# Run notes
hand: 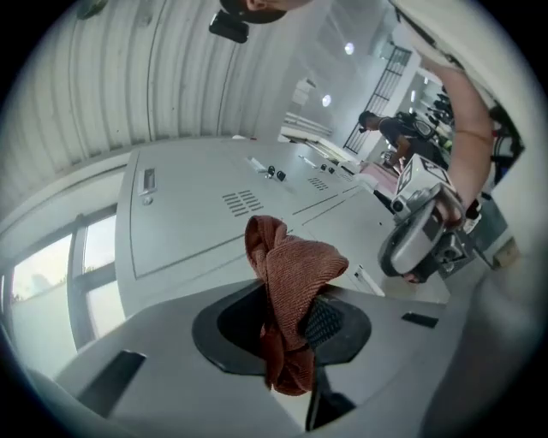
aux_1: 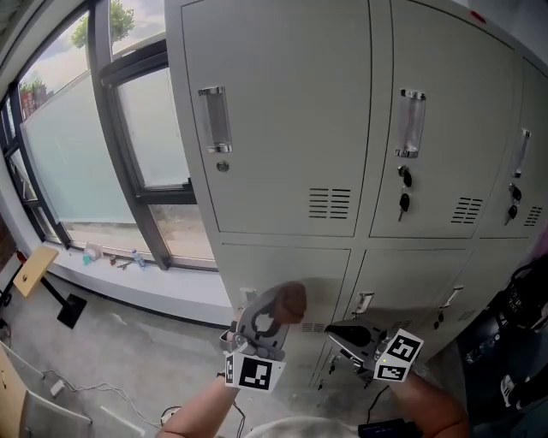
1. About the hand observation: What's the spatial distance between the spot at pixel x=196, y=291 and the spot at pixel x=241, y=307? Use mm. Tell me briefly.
About 101 mm apart.
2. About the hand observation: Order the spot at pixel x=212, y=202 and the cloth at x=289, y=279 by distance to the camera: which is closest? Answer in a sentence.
I'd say the cloth at x=289, y=279.
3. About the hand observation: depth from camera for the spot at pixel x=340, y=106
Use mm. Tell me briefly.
Estimated at 4031 mm.
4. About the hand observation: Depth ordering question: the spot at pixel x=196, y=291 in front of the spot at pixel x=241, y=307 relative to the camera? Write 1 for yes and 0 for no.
0
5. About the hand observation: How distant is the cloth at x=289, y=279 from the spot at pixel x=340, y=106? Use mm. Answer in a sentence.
They're about 6669 mm apart.
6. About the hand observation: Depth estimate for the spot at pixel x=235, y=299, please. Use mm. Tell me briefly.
Roughly 69 mm from the viewpoint.
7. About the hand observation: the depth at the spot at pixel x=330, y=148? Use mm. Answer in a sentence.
Its depth is about 4980 mm.
